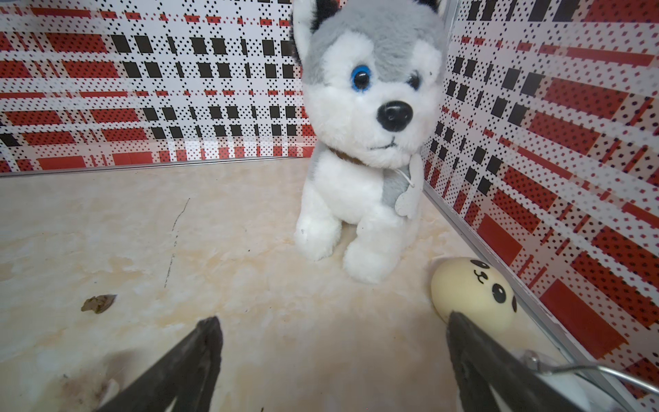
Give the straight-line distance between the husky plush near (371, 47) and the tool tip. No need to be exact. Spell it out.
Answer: fifteen centimetres
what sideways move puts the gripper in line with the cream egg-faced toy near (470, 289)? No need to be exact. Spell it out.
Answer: right twelve centimetres
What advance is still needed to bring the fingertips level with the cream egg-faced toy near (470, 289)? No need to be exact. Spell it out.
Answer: eight centimetres
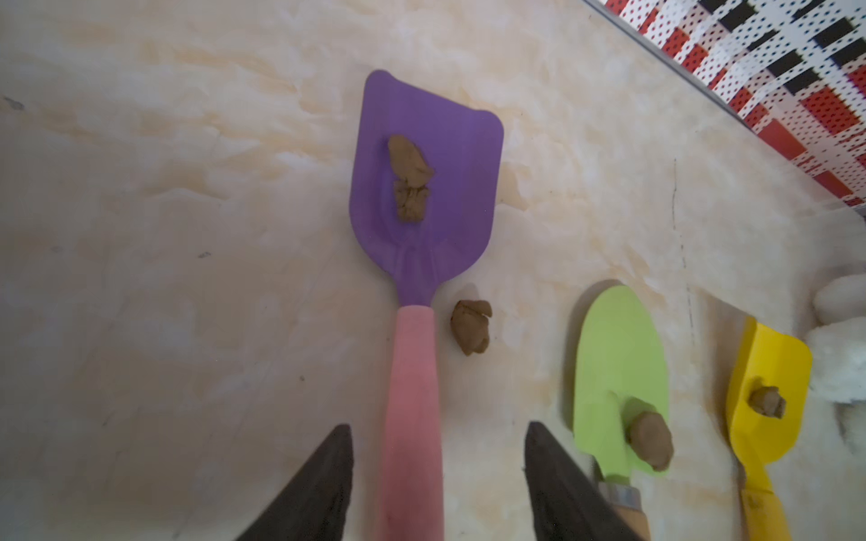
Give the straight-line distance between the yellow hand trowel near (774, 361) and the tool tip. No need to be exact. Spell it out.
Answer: twenty-seven centimetres
